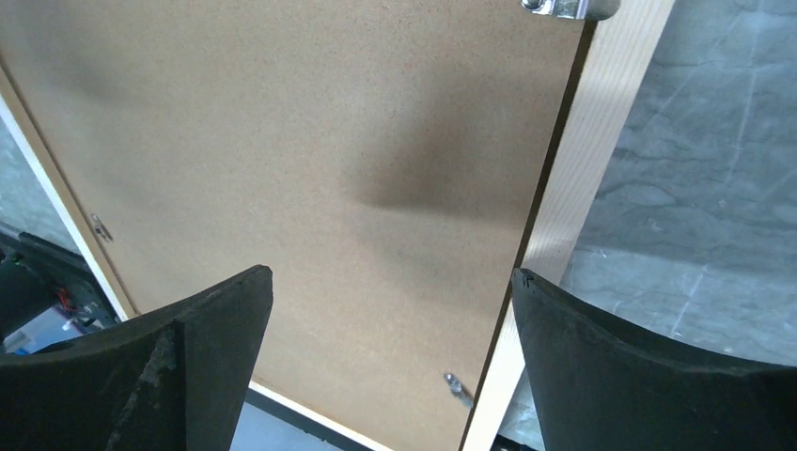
If you compare the wood strip at <626, 33> and the board at <305, 140>, the one nearest the gripper jaws is the board.
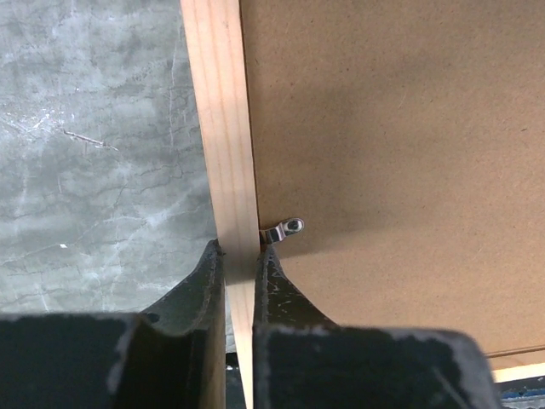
If you compare the small metal clip and the wood strip at <212, 21>, the one nearest the gripper jaws is the small metal clip.
